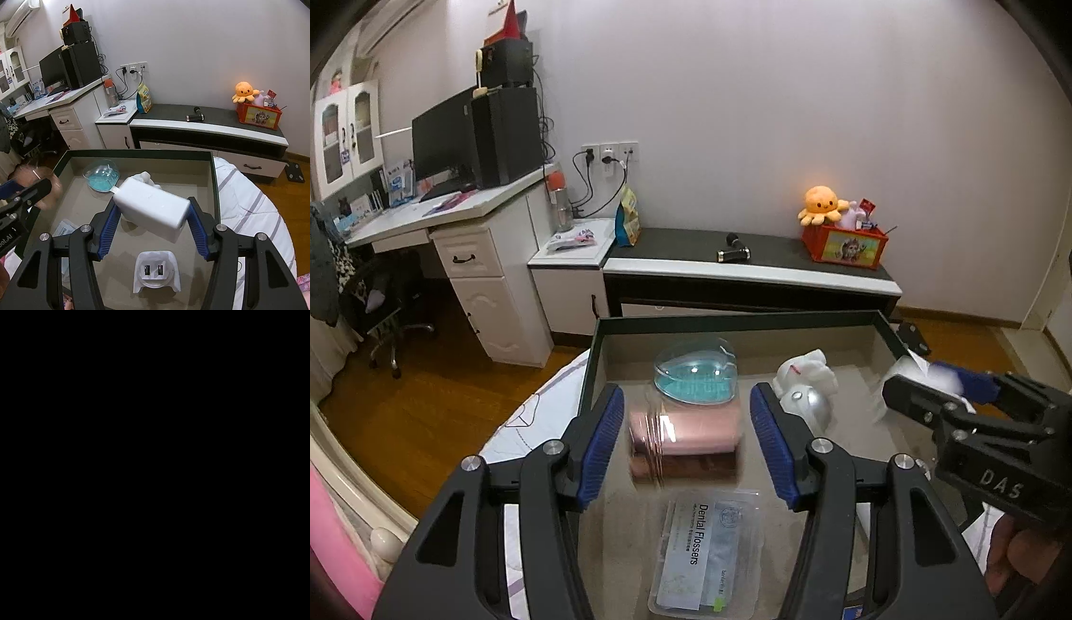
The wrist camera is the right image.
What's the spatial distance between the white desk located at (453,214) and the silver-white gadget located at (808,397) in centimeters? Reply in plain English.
Straight-line distance, the white desk located at (453,214) to the silver-white gadget located at (808,397): 102.5 cm.
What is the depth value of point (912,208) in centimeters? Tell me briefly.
The image puts point (912,208) at a depth of 106.0 cm.
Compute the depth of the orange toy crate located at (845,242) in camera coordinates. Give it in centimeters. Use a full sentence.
Measured from the camera, the orange toy crate located at (845,242) is 101.1 cm away.
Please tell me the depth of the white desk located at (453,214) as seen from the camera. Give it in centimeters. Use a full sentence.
The z-distance from the camera to the white desk located at (453,214) is 67.7 cm.
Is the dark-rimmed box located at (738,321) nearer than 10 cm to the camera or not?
no
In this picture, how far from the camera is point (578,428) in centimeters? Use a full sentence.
From where the picture was taken, point (578,428) is about 8.4 cm away.
